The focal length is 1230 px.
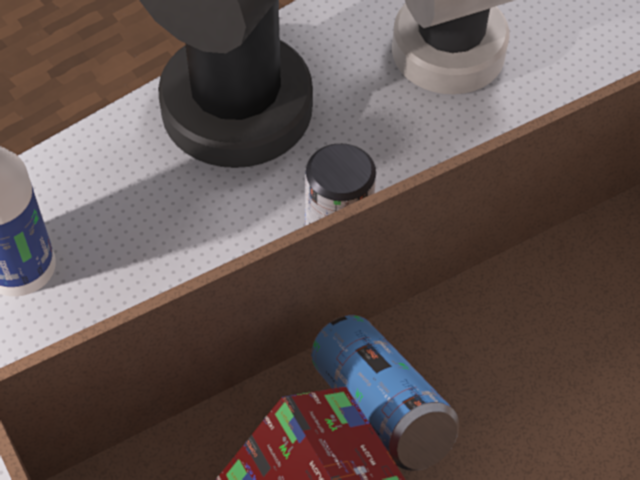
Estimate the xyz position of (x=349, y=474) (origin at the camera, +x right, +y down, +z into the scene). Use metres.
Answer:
(0.018, 0.144, 0.753)

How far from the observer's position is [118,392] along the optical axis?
0.87 meters

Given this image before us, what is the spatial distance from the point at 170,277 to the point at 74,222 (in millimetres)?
101

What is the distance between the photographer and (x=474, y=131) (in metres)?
1.11

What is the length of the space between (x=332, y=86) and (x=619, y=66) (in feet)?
0.89

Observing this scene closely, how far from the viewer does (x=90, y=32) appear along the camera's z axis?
6.780ft

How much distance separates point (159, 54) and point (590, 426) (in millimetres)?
1274

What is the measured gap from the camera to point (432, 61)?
3.623ft

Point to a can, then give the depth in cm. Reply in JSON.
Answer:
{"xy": [386, 392], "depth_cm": 82.6}

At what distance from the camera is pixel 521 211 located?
99.1 cm

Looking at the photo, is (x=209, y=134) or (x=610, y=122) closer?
(x=610, y=122)

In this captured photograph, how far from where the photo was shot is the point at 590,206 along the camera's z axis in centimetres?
105.6

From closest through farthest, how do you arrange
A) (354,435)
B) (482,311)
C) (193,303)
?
(354,435)
(193,303)
(482,311)

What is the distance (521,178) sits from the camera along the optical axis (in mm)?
944

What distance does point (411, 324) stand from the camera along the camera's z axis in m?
1.00

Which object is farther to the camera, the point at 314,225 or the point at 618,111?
the point at 618,111

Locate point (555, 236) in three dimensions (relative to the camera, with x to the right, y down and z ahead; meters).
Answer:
(0.200, -0.003, 1.043)

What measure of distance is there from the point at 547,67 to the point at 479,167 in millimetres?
292
